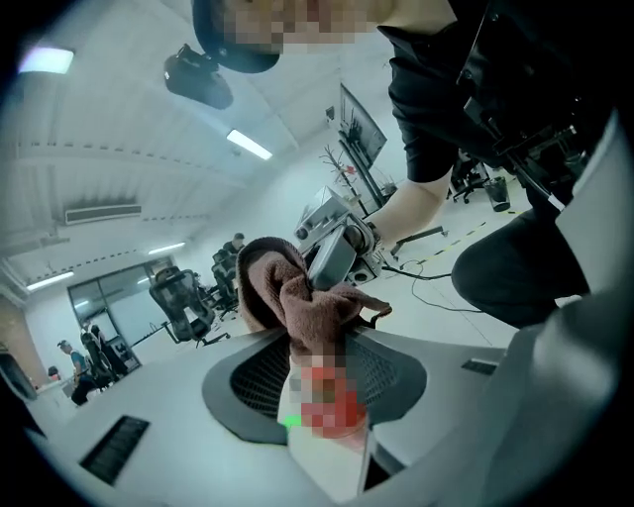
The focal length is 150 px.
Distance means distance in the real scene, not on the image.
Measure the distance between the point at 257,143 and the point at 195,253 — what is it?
463.2 centimetres

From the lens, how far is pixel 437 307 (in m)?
0.598

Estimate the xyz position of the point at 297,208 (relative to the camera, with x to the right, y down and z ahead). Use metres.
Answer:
(-0.357, -0.960, 3.583)

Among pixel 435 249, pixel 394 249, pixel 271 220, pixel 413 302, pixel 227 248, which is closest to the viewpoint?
pixel 413 302

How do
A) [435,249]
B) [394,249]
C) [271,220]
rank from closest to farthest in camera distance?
[435,249], [394,249], [271,220]

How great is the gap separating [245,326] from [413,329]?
6.879 ft

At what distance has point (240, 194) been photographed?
12.762 ft

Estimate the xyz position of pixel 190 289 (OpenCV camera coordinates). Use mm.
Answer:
(-1302, 455, 1307)

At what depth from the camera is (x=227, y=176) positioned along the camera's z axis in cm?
304.3

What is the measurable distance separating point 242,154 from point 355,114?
8.716 feet

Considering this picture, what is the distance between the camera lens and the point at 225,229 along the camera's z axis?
4181mm

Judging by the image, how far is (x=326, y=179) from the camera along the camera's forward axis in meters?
3.308

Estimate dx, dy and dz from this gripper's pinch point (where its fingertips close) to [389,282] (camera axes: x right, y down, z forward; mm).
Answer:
(614, 231, 990)

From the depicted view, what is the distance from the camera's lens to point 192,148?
1813 mm

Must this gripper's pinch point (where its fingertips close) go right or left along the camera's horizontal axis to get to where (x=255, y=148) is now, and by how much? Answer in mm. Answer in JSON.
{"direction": "left", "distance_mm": 1022}

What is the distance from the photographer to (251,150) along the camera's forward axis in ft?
7.435

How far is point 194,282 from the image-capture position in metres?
1.383

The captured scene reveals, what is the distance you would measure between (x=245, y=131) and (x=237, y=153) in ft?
1.556

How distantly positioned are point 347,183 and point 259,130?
2.002m

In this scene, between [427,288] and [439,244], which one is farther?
[439,244]

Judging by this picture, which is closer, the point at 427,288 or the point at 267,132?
the point at 427,288

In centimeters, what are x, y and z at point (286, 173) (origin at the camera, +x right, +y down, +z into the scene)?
(-63.7, -185.2, 349.3)

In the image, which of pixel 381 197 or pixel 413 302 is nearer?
pixel 413 302

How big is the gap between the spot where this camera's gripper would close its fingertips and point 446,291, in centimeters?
92.2

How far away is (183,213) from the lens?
3.247 meters

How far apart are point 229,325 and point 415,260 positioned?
9.788ft

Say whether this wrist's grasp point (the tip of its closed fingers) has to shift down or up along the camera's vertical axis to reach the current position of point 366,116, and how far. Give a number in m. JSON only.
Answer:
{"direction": "up", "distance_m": 1.139}
